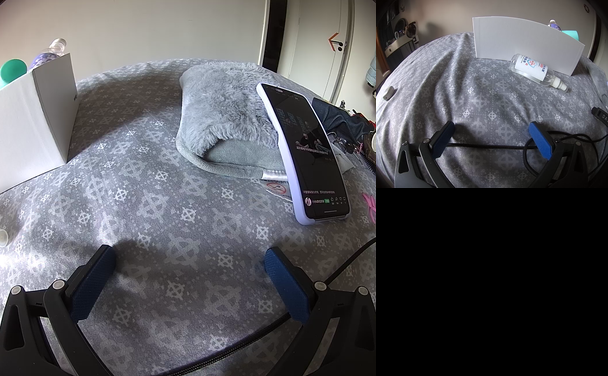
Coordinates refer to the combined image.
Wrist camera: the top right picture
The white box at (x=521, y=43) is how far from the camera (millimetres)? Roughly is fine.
Close to 143 millimetres.

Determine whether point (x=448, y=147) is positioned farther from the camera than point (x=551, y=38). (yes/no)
No

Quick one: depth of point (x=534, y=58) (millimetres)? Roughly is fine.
Roughly 163 millimetres from the viewpoint.

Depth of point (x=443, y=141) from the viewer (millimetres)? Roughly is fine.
Roughly 77 millimetres from the viewpoint.

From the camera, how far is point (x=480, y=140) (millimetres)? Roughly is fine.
Somewhere near 101 millimetres.

